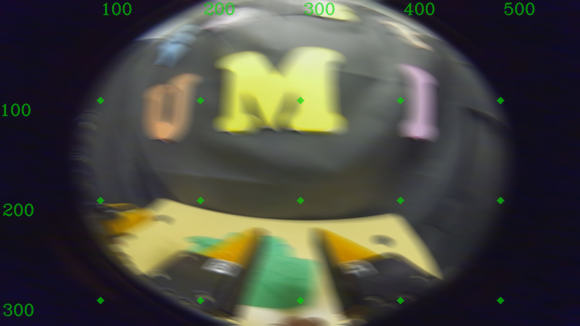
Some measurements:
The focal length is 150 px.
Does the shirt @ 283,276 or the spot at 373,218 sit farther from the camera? the spot at 373,218
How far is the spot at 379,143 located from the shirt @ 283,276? approximately 48.8 cm
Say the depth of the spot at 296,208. approximately 48.0 cm
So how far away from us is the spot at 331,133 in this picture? approximately 37.6 cm
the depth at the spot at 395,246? approximately 31.1 cm
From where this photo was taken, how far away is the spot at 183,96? approximately 35.6 cm
